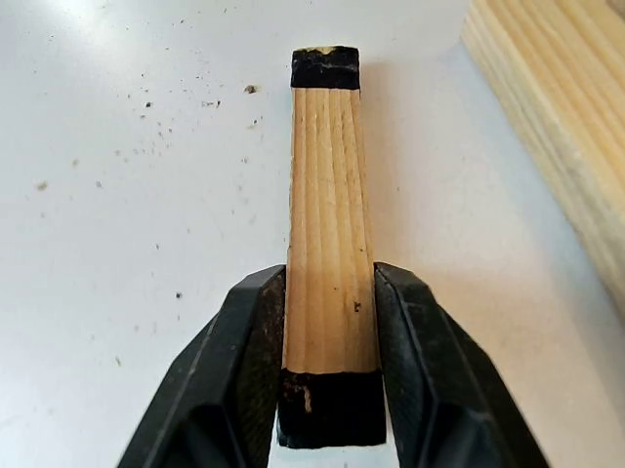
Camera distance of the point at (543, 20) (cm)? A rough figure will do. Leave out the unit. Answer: 12
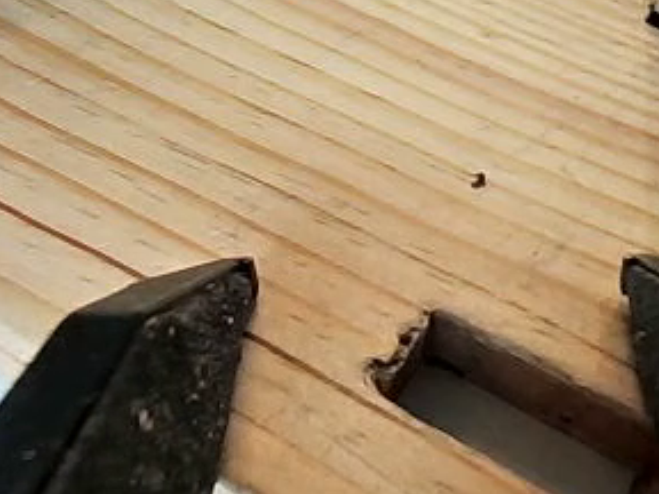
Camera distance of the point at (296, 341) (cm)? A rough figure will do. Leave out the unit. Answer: 10
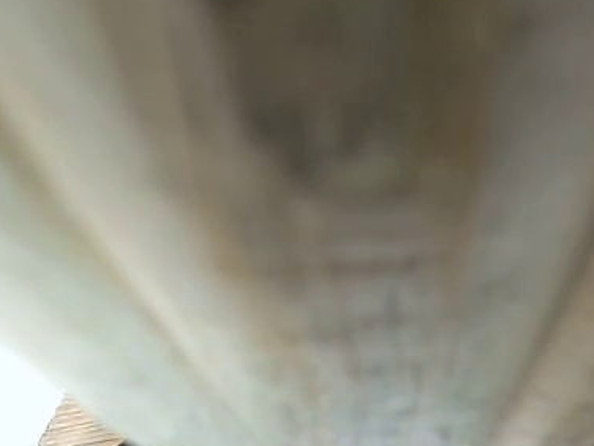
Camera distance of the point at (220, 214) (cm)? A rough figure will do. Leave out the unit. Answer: 4
